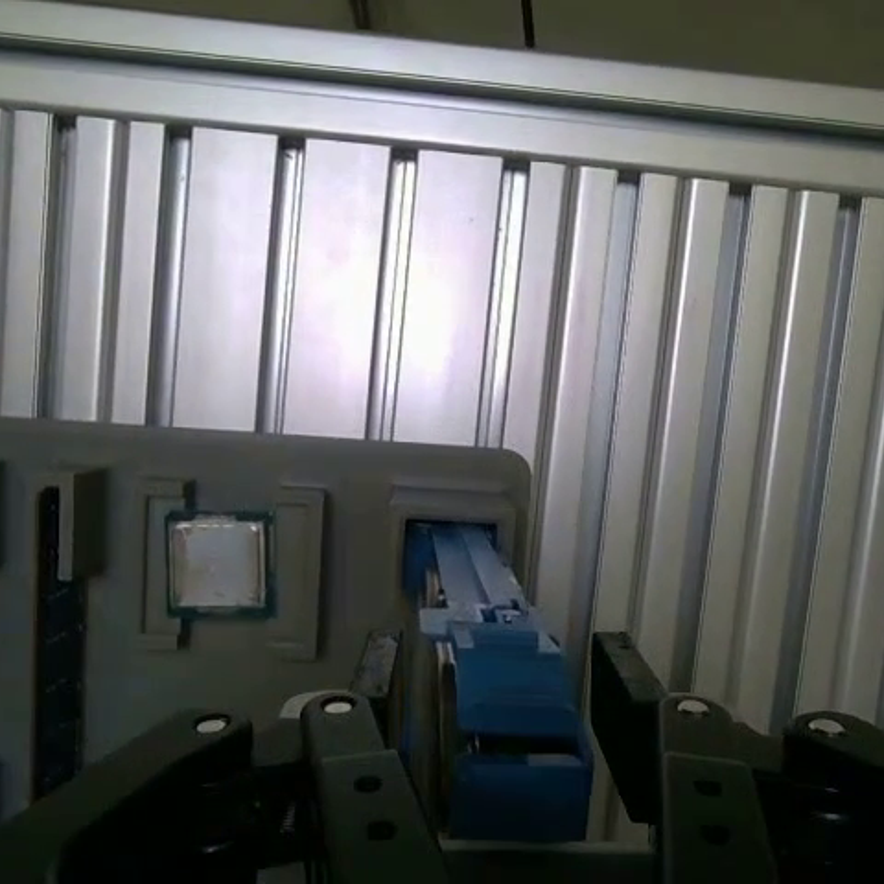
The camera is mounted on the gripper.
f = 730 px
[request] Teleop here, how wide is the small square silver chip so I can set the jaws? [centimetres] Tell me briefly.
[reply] Around 3.5 centimeters across.
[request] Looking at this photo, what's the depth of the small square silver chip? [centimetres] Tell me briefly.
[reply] Around 24.3 centimeters.
